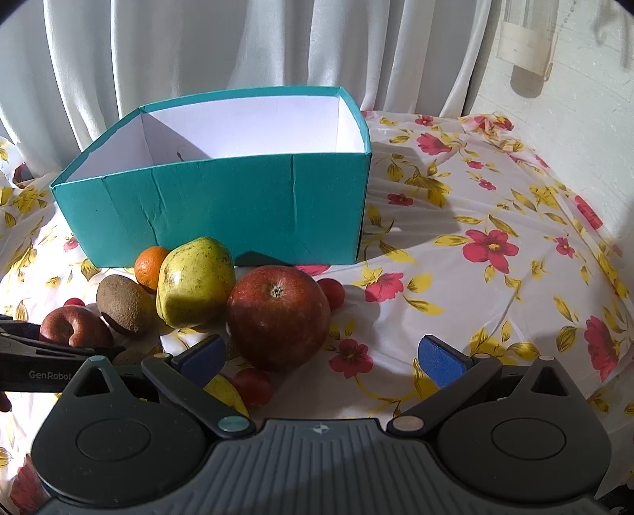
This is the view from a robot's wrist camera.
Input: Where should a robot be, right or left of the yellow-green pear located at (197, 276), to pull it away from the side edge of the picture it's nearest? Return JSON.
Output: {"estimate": "right"}
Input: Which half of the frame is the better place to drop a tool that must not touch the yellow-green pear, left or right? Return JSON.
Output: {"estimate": "right"}
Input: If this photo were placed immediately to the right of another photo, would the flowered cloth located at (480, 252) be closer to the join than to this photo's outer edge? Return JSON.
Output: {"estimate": "no"}
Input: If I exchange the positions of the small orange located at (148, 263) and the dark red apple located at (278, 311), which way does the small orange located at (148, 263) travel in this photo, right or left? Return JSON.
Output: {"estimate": "right"}
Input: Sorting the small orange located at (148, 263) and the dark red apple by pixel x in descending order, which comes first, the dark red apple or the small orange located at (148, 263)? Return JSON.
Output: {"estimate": "the dark red apple"}
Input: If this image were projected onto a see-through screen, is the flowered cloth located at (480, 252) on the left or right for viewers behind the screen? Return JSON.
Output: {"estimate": "left"}
